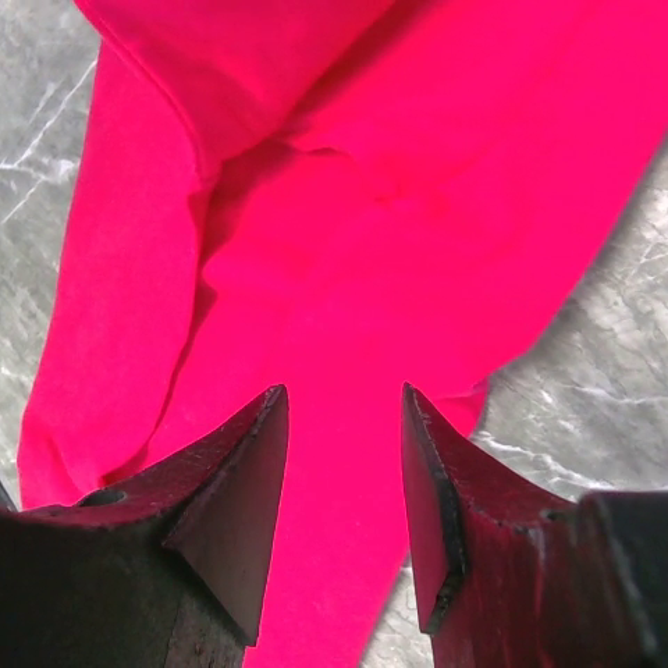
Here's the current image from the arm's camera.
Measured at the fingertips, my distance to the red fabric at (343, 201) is 0.098 meters.
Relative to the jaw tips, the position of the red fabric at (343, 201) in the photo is higher.
